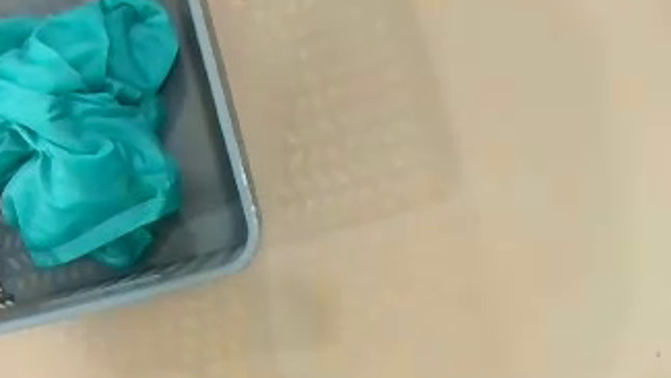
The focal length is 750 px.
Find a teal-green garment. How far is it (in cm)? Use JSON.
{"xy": [58, 127], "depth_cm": 40.4}
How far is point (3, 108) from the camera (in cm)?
39.9
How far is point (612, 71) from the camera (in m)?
0.50
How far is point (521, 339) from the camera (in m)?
0.51
